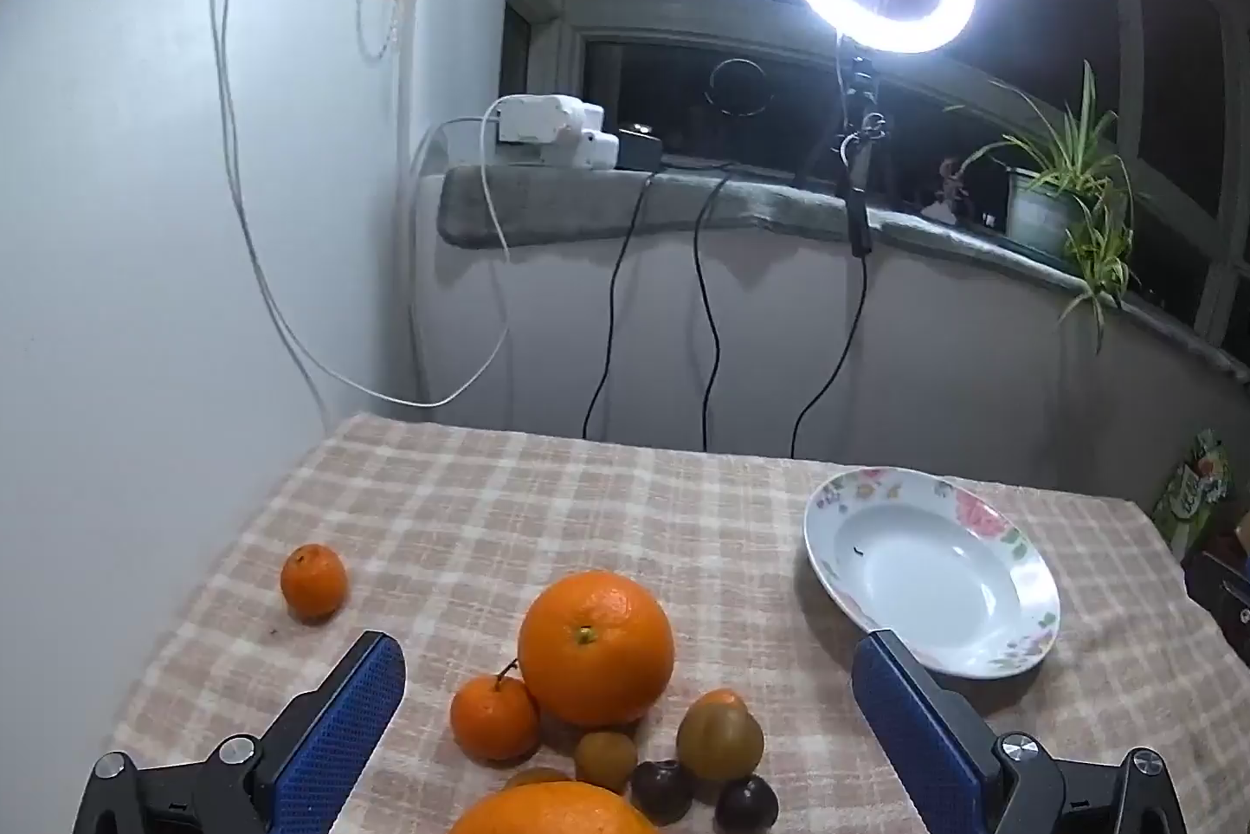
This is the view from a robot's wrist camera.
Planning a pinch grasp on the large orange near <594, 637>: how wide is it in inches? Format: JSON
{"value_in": 2.3}

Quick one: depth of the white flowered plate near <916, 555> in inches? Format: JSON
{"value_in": 12.4}

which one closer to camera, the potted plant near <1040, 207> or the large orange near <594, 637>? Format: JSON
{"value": "large orange"}

